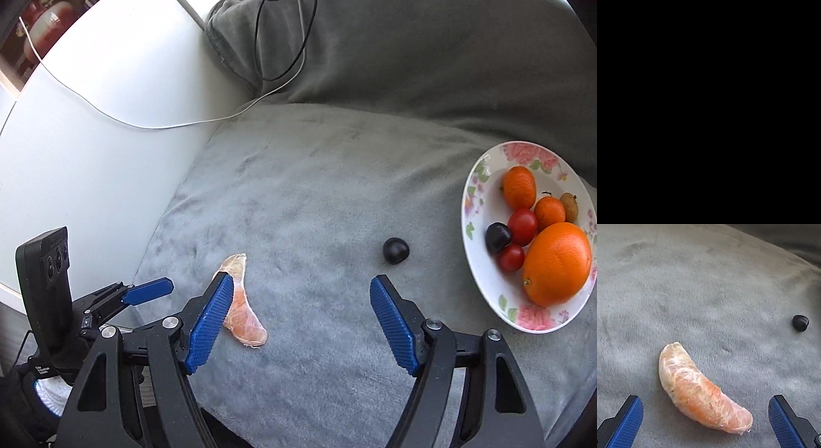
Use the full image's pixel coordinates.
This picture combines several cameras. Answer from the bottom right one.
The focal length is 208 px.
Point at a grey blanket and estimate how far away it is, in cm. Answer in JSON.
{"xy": [609, 295], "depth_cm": 19.9}
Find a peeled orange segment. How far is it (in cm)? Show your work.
Location: (701, 390)
Edges: (659, 357), (737, 434)
Apparent span = √((737 - 659)² + (434 - 357)²) = 110 px
Real span ≈ 9.6 cm
Depth = focal length × real span / apparent span = 208 × 9.6 / 110 = 18.2 cm
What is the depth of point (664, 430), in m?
0.163
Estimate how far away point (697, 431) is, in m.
0.171
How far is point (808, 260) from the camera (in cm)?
36.7
